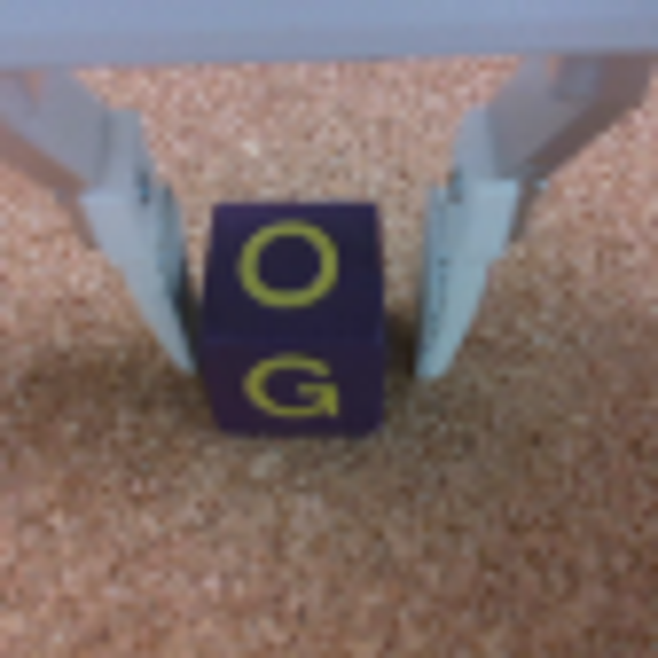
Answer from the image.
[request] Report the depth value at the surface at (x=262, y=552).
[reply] 160 millimeters
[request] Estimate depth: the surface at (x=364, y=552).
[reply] 160 millimeters
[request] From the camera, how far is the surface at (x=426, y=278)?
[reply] 186 millimeters
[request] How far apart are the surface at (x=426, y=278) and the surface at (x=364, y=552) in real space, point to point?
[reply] 63 millimeters
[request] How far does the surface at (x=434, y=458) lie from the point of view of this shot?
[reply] 172 millimeters
